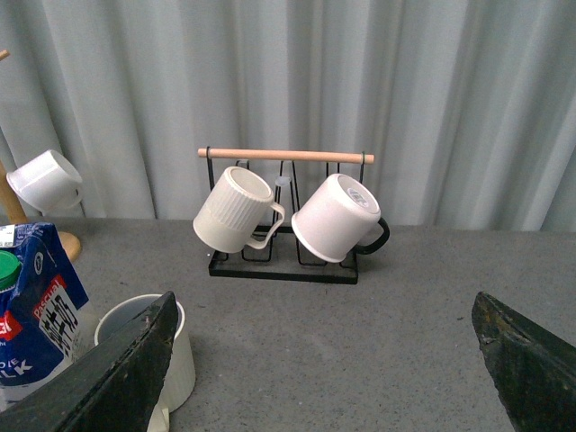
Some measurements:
**Estimate how far the cup @ x=240, y=197 sits to the left or right of the gripper tips.**
Left by 2.8 inches

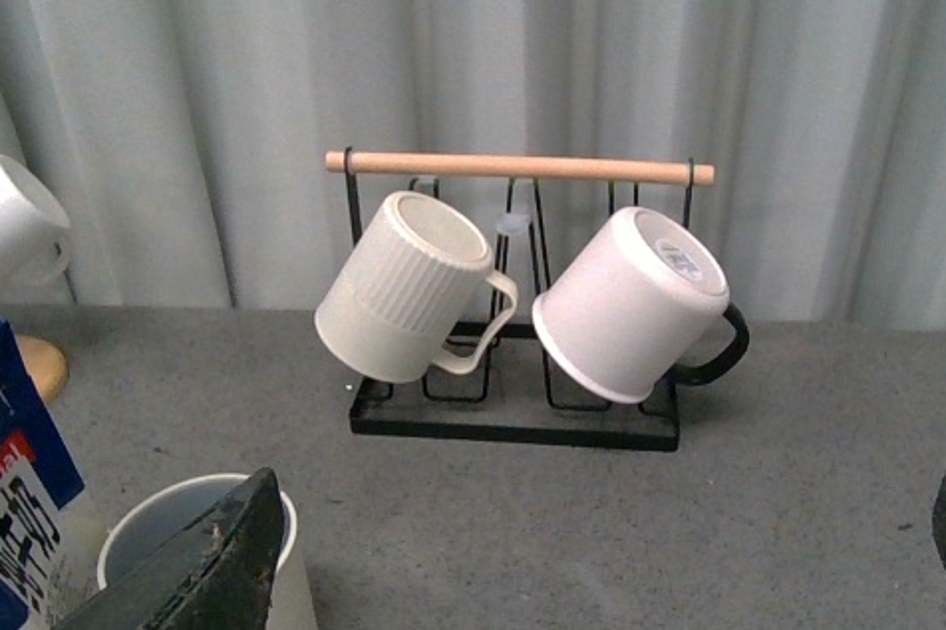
**Estimate how far the cup @ x=418, y=263 sits to the left or right of the gripper tips.**
Left by 2.8 inches

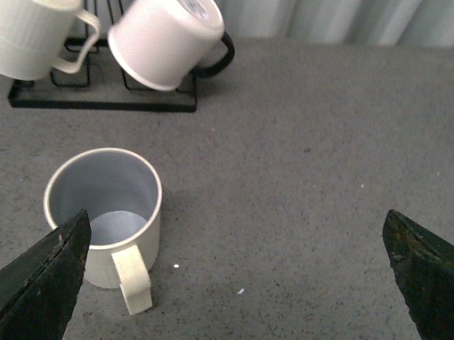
**Estimate how far the cup @ x=32, y=6 sits to the left or right of the gripper tips.**
Left by 6.3 inches

